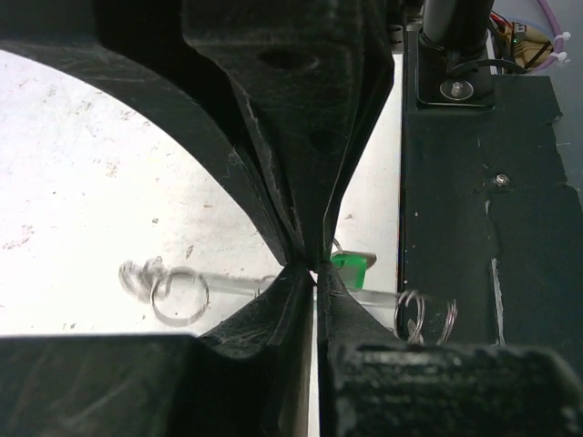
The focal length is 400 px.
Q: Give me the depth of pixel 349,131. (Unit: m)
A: 0.08 m
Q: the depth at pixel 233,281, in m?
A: 0.29 m
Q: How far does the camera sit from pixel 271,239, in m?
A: 0.13 m
